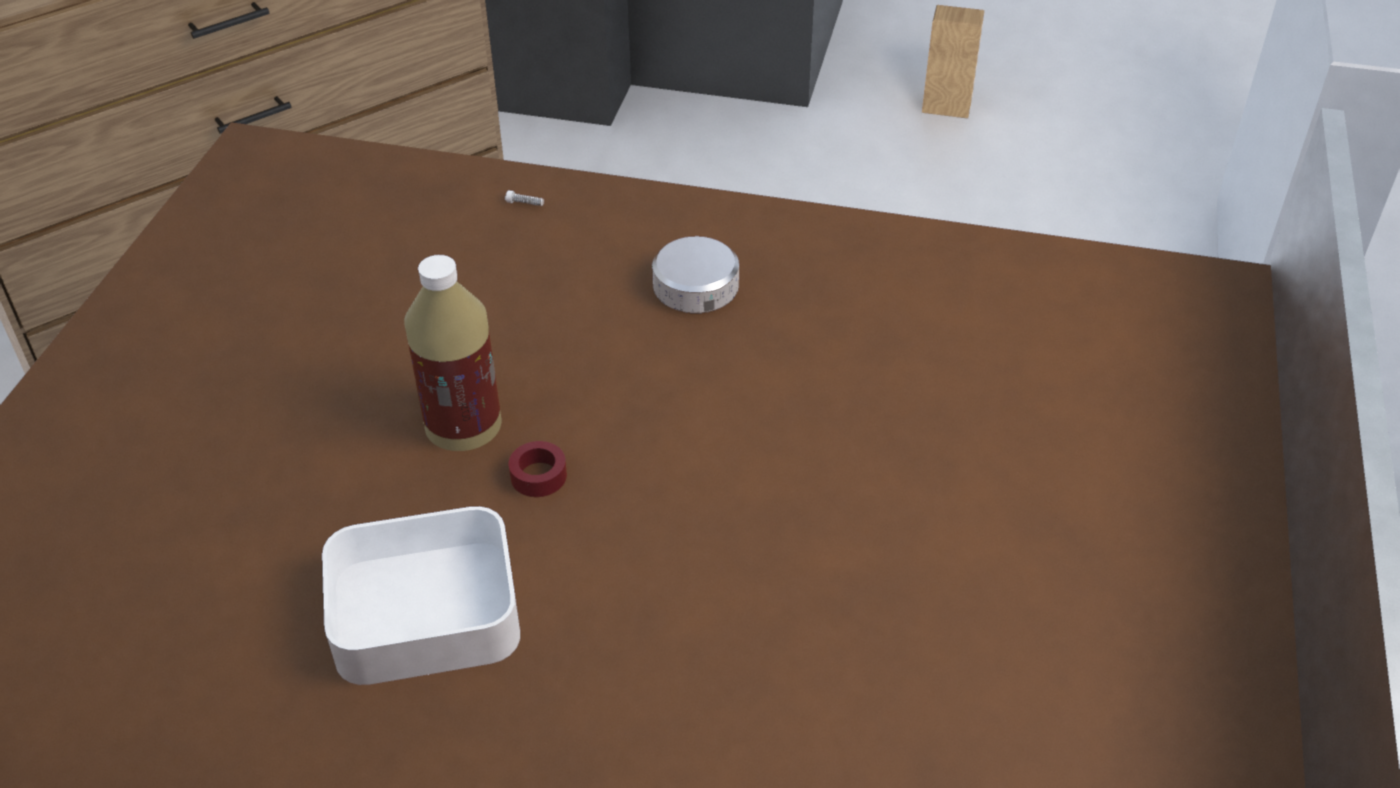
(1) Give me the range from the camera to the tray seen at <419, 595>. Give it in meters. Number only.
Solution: 1.19
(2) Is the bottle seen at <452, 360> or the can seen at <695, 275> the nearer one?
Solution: bottle
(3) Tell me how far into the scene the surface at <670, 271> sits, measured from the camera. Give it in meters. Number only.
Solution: 1.43
